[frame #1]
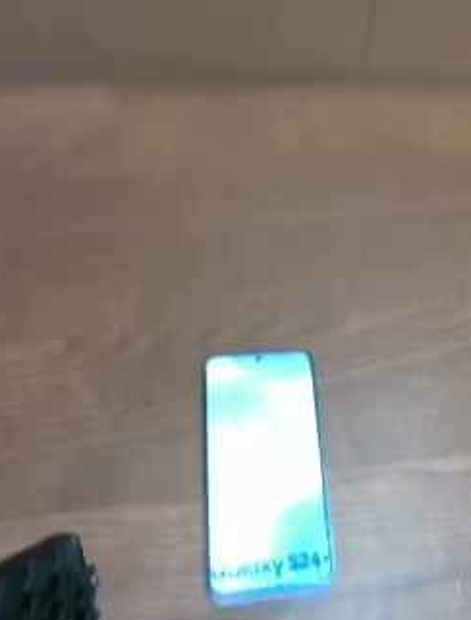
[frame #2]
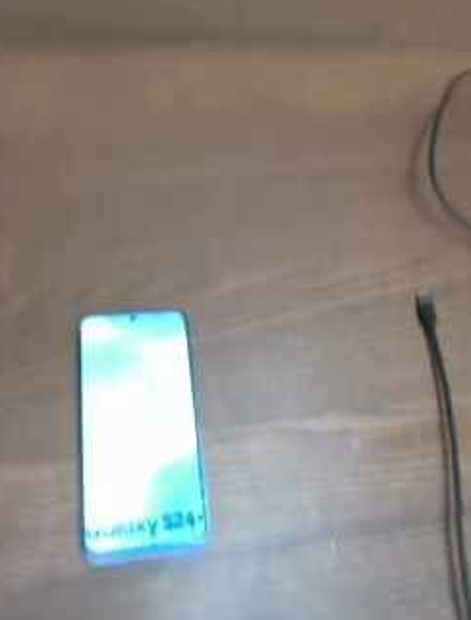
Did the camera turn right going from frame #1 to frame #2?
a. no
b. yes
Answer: b. yes
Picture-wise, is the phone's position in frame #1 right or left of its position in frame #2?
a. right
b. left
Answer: a. right
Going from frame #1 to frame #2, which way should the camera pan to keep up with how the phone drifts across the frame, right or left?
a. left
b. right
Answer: a. left
